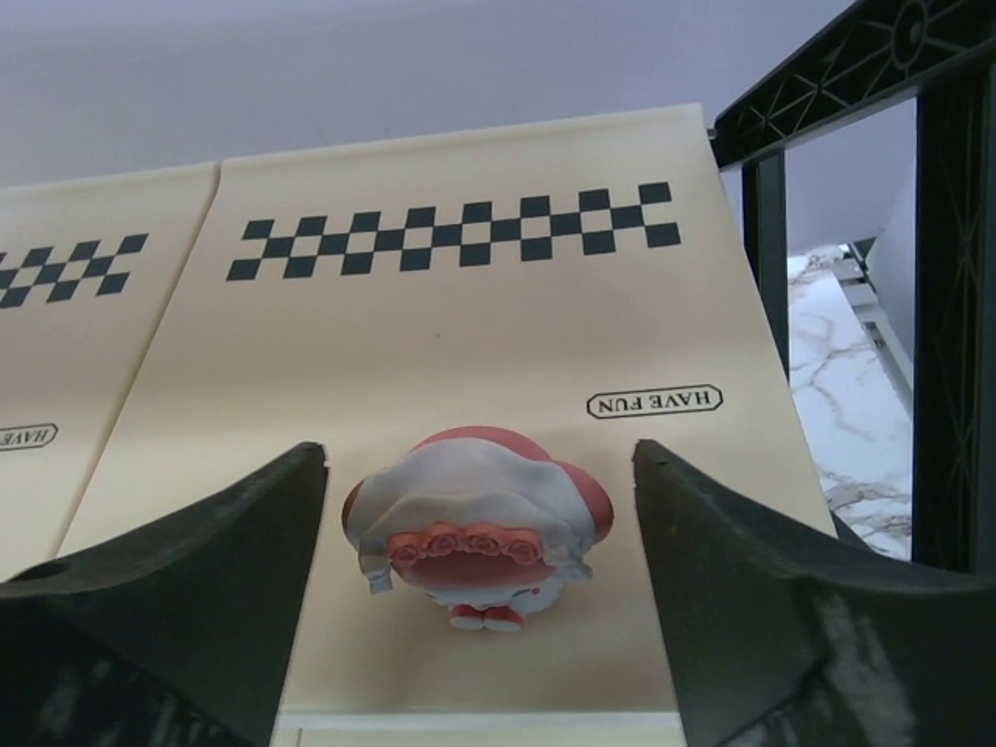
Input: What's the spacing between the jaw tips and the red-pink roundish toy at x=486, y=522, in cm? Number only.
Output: 3.4
